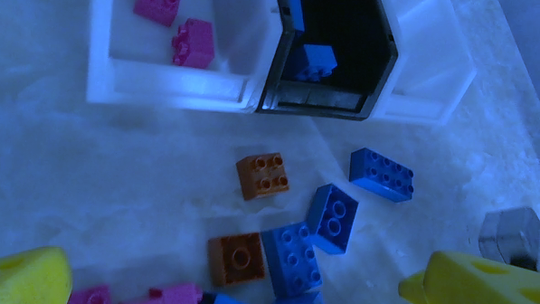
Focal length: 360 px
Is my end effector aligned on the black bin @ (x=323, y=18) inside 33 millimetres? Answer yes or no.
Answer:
no
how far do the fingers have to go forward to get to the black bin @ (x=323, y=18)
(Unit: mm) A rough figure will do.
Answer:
Estimated 321 millimetres.
